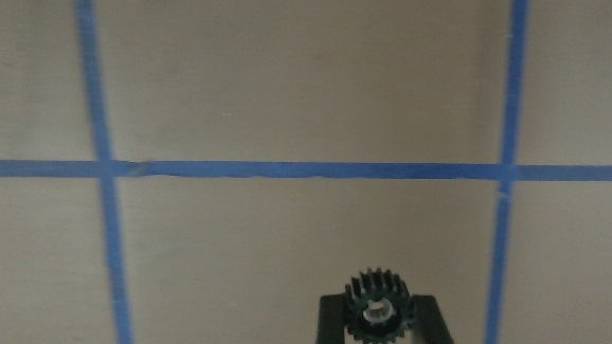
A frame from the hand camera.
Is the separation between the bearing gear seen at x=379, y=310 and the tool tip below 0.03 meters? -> yes
